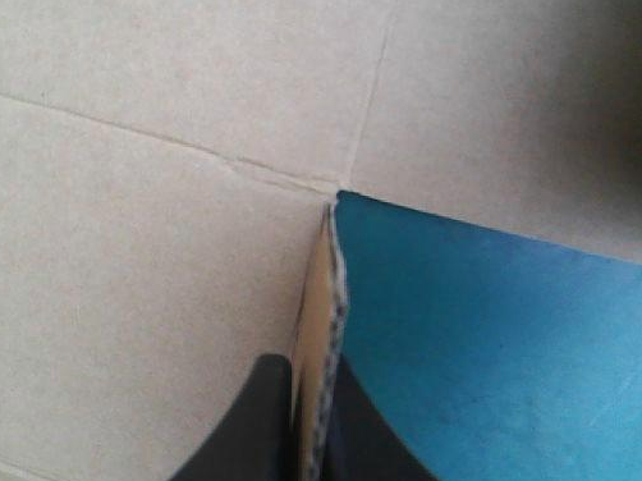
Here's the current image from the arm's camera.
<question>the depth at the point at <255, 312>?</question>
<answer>161 mm</answer>
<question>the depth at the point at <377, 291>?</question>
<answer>156 mm</answer>
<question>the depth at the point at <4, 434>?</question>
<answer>179 mm</answer>
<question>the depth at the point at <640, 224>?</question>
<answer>144 mm</answer>
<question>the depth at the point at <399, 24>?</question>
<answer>145 mm</answer>
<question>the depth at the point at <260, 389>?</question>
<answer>101 mm</answer>
